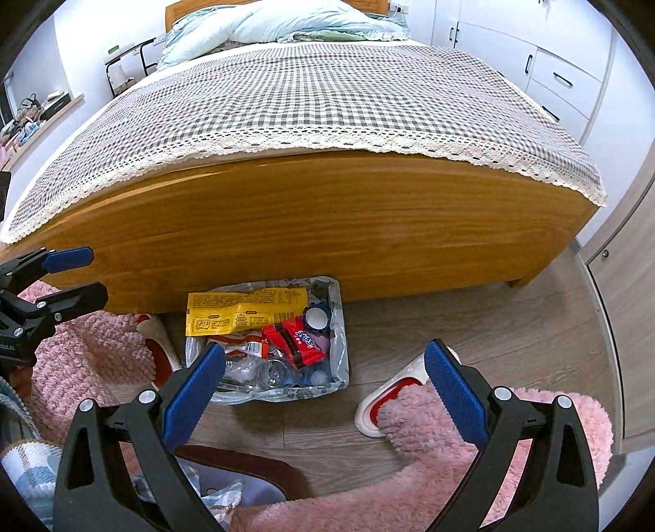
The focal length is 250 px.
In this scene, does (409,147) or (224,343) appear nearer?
(409,147)

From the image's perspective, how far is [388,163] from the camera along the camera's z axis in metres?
0.251

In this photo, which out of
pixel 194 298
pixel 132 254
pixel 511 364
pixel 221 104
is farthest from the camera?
pixel 511 364

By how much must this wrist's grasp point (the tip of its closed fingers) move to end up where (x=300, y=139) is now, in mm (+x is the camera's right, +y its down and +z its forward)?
(-28, -173, 106)

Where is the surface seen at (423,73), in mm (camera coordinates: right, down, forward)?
(216, -436, 399)

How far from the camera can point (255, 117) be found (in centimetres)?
24.2

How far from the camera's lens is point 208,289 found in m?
0.447

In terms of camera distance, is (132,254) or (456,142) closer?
(456,142)

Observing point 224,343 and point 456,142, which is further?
point 224,343

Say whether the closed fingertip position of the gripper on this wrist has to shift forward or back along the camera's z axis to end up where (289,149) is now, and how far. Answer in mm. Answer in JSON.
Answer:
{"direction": "forward", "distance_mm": 105}

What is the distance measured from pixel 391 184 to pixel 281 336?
0.271 metres

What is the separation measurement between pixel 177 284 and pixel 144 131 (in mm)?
287

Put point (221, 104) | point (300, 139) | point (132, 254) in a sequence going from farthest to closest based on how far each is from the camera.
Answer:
1. point (132, 254)
2. point (221, 104)
3. point (300, 139)

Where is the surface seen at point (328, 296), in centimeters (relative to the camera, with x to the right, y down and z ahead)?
(0.5, 4.2, 42.5)

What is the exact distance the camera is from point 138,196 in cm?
24.5

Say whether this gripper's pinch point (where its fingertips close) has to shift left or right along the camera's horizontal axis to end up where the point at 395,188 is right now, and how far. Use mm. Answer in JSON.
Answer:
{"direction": "right", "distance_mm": 82}

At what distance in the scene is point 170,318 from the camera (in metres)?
0.586

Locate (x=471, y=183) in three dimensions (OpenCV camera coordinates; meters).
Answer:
(0.188, -0.113, 0.274)

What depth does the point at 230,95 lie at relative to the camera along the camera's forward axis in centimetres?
30.7

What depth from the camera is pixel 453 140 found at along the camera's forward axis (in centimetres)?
23.9

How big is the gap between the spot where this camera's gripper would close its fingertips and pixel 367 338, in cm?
46.1

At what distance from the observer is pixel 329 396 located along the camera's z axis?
50.2 cm

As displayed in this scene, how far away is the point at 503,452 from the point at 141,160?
0.392 meters

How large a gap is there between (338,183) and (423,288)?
0.348 m

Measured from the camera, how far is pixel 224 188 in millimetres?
261

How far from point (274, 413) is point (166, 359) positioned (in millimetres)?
289

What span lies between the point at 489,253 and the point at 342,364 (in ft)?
1.157
